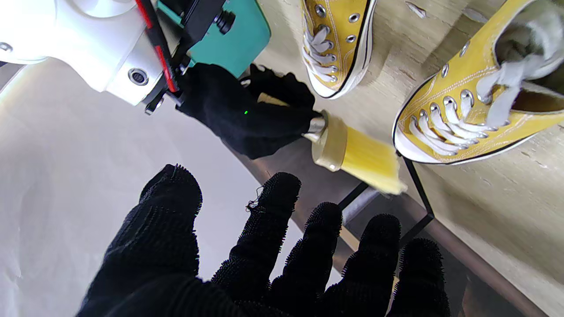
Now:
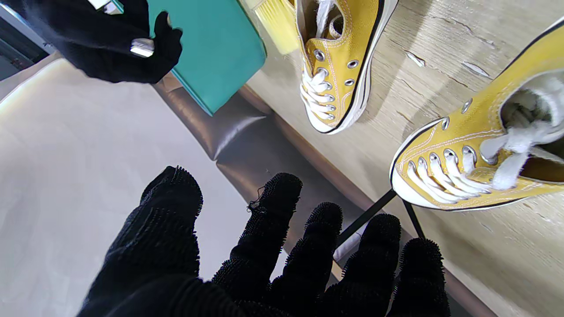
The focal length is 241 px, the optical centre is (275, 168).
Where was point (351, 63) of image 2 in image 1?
[352, 17]
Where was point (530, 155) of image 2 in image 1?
[522, 88]
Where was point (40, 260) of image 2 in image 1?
[60, 238]
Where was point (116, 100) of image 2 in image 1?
hidden
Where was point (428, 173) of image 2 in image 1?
[429, 125]
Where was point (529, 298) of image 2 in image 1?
[527, 248]
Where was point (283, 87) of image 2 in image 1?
[285, 56]
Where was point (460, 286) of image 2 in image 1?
[461, 245]
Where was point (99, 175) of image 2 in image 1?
[108, 156]
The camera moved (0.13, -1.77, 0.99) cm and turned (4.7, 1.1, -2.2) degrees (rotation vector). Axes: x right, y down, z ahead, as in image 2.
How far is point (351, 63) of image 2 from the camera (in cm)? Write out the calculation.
In image 1: (352, 17)
Lens distortion: small
Without the rotation = (352, 17) rotated by (-4.7, -1.1, 2.2) degrees = (349, 47)
Disparity in y = 47 - 63 = -16 px
Pixels from centre = 47 - 168 = -121 px
Depth = (focal length * move down - pixels from centre * move ahead) / disparity = (241 * (-1.77) - (-121) * 0.99) / (-16) = (-426.57 - (-119.79)) / (-16) = -306.78 / (-16) = 19.2 cm
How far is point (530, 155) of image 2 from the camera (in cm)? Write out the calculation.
In image 1: (522, 88)
Lens distortion: small
Without the rotation = (522, 88) rotated by (-4.7, -1.1, 2.2) degrees = (510, 120)
Disparity in y = 120 - 155 = -35 px
Pixels from centre = 120 - 168 = -48 px
Depth = (focal length * move down - pixels from centre * move ahead) / disparity = (241 * (-1.77) - (-48) * 0.99) / (-35) = (-426.57 - (-47.52)) / (-35) = -379.05 / (-35) = 10.8 cm
